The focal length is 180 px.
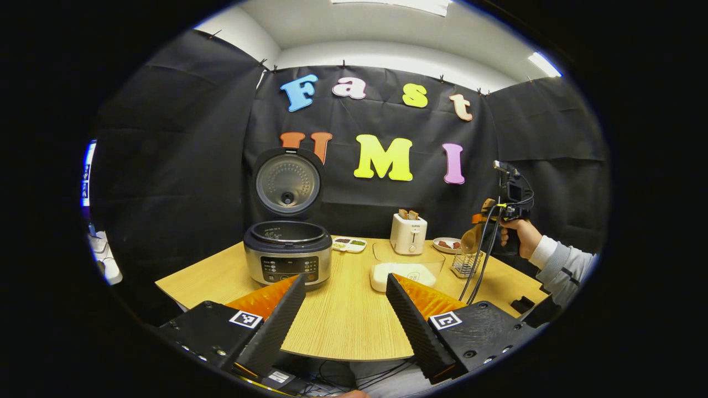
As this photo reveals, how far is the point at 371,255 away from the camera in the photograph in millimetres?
669

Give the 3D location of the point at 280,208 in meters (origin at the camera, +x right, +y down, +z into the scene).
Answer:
(-0.218, 0.030, 0.502)

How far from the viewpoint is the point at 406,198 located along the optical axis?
3.255ft

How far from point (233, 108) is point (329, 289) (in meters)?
1.19

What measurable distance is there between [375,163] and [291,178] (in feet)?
1.93

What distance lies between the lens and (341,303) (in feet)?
1.12

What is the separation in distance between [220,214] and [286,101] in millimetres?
919

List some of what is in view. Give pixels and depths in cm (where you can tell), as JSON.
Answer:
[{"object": "wire chopstick holder", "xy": [465, 265]}, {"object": "open rice cooker", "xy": [288, 260], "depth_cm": 31.9}]

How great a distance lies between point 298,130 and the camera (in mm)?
971

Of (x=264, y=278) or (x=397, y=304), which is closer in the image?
(x=397, y=304)

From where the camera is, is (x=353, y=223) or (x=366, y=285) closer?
(x=366, y=285)

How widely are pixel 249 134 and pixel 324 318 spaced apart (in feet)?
3.85

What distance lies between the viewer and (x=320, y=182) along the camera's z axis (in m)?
0.54

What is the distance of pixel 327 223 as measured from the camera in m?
0.98

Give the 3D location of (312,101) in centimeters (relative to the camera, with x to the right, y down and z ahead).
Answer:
(-26.3, -73.5, 97.1)

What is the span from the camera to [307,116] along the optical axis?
38.31 inches

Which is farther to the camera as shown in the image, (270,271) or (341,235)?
(341,235)

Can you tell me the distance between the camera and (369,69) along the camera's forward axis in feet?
3.15
